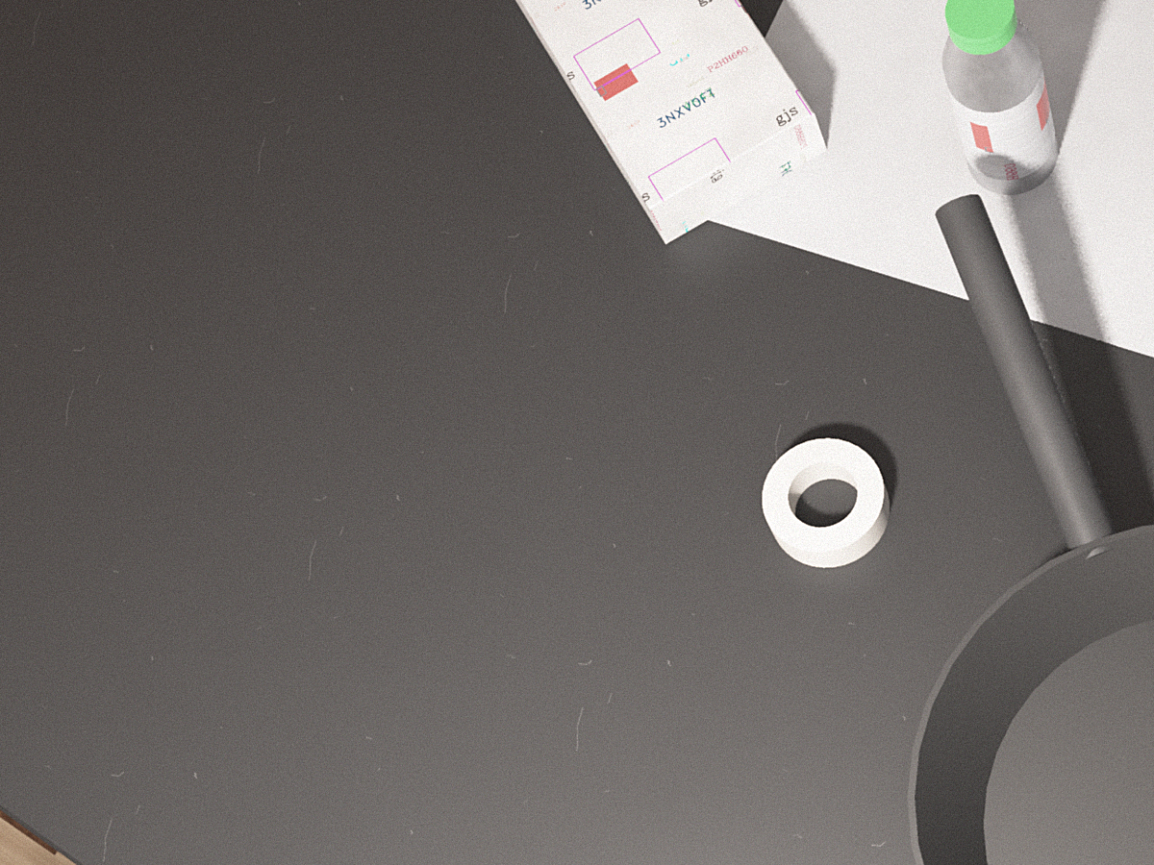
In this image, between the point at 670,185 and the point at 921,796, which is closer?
the point at 921,796

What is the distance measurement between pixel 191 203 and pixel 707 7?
0.926 ft

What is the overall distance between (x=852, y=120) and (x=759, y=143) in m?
0.06

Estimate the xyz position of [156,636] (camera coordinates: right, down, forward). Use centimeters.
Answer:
(-20.0, 9.7, 141.2)

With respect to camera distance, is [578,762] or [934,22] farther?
[934,22]

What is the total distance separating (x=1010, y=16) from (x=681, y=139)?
0.624 ft

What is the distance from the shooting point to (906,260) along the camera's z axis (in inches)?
54.96

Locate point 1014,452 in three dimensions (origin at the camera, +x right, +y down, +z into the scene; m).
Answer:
(0.198, 0.009, 1.344)

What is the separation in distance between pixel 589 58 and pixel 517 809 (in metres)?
0.37

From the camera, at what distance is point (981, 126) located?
4.400 ft

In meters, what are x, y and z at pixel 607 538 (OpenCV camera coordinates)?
(0.014, 0.049, 1.376)

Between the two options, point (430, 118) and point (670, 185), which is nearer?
point (670, 185)

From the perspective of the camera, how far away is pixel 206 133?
152.2 centimetres

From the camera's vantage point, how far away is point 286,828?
1356mm

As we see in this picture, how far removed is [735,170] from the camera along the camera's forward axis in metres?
1.41

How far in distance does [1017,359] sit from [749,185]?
0.19 m

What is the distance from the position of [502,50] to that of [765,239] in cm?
18.1

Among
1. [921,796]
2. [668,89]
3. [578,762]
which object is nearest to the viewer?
[921,796]

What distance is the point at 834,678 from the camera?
132.1 centimetres

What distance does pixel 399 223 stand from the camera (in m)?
1.47

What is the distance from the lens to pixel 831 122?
1.44 m

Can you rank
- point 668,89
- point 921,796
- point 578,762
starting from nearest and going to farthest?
point 921,796, point 578,762, point 668,89

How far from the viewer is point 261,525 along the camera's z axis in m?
1.42
